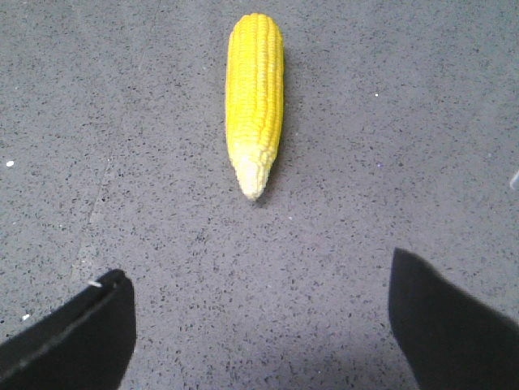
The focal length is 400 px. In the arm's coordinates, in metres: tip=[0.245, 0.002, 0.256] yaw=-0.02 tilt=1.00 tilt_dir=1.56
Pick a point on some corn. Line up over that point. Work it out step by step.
Corn: pixel (255, 60)
Where the gripper would land: below the picture
Error right in the picture ≈ -0.006 m
Error up in the picture ≈ 0.234 m
Picture right, in the arm's axes = (cos(yaw), sin(yaw)) = (cos(-0.02), sin(-0.02)) = (1.000, -0.020)
Picture up, in the arm's axes = (-sin(yaw), cos(yaw)) = (0.020, 1.000)
Move = error right × picture right + error up × picture up = -0.006 × (1.000, -0.020) + 0.234 × (0.020, 1.000) = (-0.001, 0.234) m
Target = tip + move = (0.245, 0.002) + (-0.001, 0.234) = (0.244, 0.236) m
Length of the move = √((-0.001)² + 0.234²) = 0.234 m
Lined up already (within 0.02 m)? 0.234 ≥ 0.02, so no
